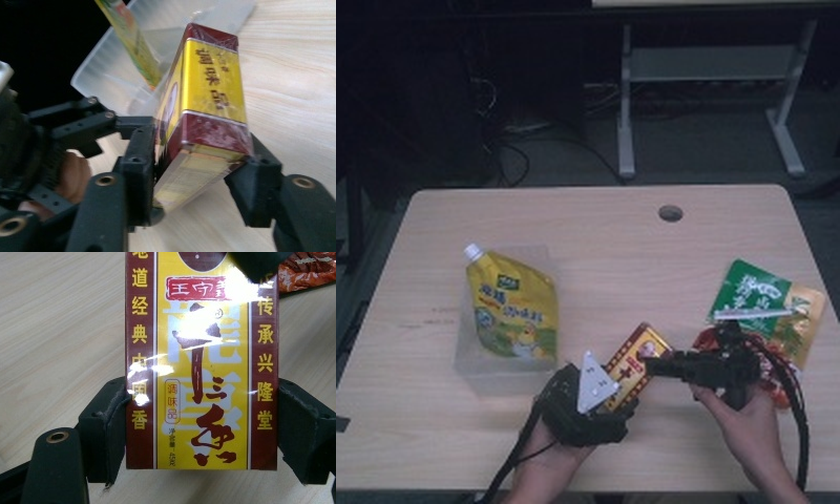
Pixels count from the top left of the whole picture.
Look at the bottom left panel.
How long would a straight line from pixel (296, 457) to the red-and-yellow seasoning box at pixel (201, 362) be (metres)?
0.044
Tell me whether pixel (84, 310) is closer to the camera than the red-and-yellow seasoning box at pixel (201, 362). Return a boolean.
false
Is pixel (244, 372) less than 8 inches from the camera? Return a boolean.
true
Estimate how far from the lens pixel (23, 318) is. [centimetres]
24.5
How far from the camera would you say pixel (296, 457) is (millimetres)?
70
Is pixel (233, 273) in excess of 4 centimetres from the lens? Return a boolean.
true
